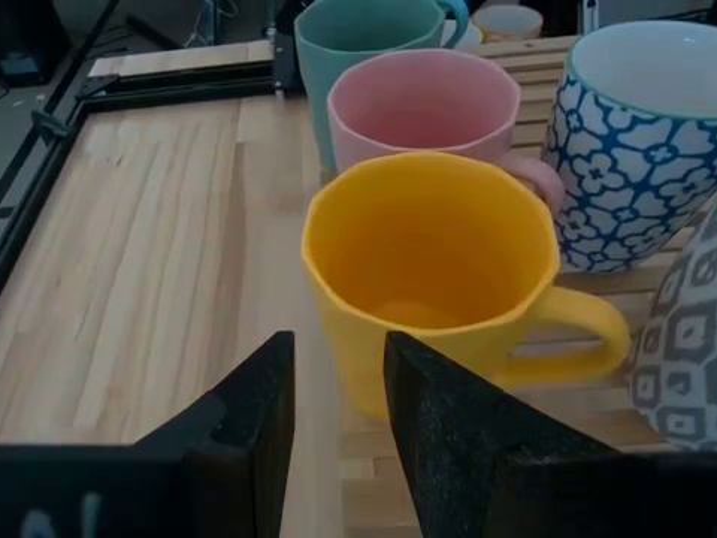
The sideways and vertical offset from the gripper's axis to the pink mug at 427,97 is 5.5 centimeters to the right and 5.6 centimeters up.
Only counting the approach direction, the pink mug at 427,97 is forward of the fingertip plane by 17.8 centimeters.
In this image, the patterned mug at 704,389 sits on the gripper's right.
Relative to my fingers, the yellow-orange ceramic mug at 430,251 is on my right.
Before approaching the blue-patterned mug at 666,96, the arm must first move 16.0 centimeters to the right and 5.7 centimeters up.
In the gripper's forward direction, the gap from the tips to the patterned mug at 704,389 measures 5.2 centimeters.
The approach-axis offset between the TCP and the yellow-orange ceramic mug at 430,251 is 11.7 centimeters.
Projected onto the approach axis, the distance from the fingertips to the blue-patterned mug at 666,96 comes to 14.5 centimeters.
